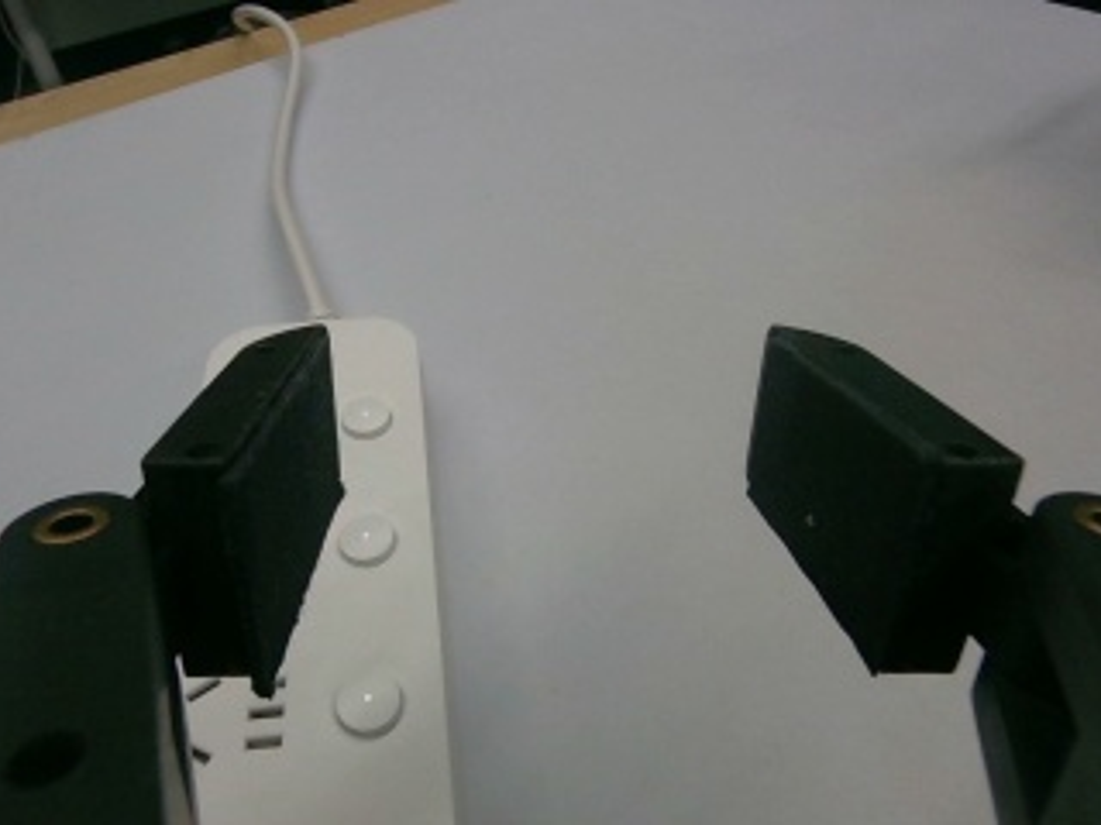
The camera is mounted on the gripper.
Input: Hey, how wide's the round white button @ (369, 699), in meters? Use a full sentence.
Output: The real-world width of the round white button @ (369, 699) is close to 0.014 meters.
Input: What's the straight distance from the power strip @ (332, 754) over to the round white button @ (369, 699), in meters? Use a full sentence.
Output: In the real scene, the power strip @ (332, 754) and the round white button @ (369, 699) are separated by 0.013 meters, point to point.
